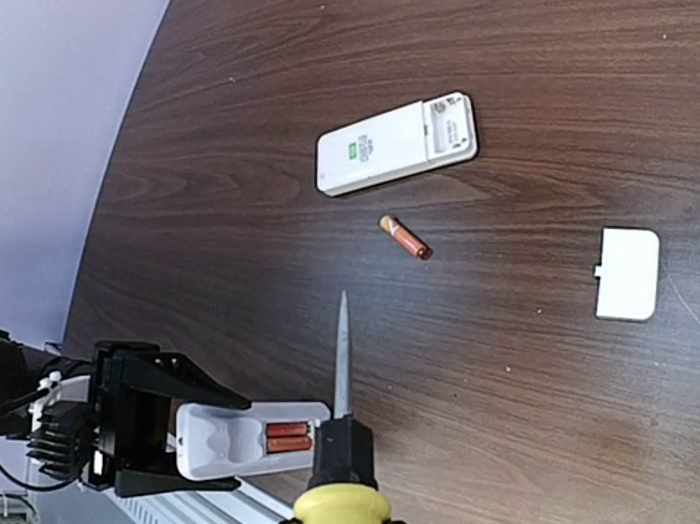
Using depth, how far is the point at 27,480 from the white held remote at pixel 242,441, in millimeters? -> 678
What distance is the white held remote at pixel 242,441 from the camera at, in millimeters? -> 292
Any idea how far the point at 41,118 is from the point at 261,483, in millimeters? -> 642
